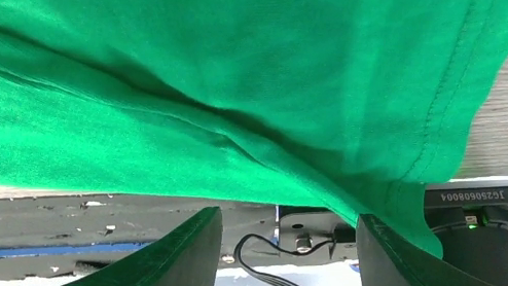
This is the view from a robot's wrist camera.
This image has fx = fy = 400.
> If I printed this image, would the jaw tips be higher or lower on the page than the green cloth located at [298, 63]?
Lower.
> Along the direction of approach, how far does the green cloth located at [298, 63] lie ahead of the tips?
Around 1.8 cm.
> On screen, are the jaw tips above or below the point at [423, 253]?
Above.
